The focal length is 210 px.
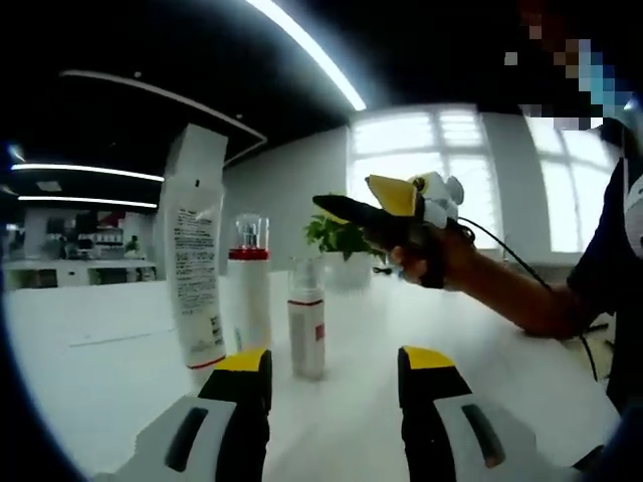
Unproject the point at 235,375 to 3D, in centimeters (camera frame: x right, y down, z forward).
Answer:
(-4.3, 5.4, 7.7)

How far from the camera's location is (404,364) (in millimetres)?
87

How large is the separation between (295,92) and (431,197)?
2.63 m

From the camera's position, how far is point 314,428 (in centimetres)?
11.8

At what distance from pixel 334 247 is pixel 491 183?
2.05 meters

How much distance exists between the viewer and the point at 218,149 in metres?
2.40

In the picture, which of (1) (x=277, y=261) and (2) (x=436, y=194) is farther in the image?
(1) (x=277, y=261)

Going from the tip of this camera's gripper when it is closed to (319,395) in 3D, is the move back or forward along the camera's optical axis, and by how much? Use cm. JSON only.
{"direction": "forward", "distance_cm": 3.9}

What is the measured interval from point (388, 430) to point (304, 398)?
79 mm

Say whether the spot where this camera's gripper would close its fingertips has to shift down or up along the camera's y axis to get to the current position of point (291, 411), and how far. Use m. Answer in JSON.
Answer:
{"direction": "down", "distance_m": 0.078}

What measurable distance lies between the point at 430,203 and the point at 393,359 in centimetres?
18.2

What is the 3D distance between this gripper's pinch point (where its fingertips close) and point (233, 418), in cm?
8.1

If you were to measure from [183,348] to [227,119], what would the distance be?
2985mm

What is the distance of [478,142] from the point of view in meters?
1.73

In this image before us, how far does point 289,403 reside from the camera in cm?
14.8

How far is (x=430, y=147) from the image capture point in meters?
2.03

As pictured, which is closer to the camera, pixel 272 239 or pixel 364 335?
pixel 364 335

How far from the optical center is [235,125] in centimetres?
228.7

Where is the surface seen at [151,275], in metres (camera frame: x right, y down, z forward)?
(-2.031, 0.243, 1.746)

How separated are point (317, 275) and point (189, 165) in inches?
110.79

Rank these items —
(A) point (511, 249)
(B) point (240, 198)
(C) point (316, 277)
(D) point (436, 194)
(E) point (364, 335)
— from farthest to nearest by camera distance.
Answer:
(B) point (240, 198) > (A) point (511, 249) > (E) point (364, 335) > (D) point (436, 194) > (C) point (316, 277)

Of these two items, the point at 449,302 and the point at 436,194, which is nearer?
the point at 436,194

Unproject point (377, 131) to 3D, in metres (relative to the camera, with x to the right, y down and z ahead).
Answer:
(0.571, -1.549, 2.323)

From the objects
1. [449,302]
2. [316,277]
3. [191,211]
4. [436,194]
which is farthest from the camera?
[449,302]

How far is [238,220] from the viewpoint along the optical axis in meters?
0.21

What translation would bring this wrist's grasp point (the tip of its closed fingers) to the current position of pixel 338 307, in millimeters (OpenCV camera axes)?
(17, 74, 361)

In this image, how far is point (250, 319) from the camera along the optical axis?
0.677ft
